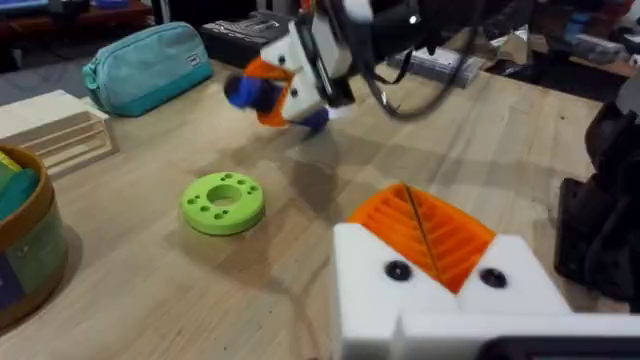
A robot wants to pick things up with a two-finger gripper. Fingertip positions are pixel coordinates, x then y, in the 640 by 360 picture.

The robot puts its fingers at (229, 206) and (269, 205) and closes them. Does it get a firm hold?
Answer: Yes

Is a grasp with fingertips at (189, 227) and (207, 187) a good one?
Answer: No

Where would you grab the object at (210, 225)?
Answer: [[224, 205], [268, 227]]

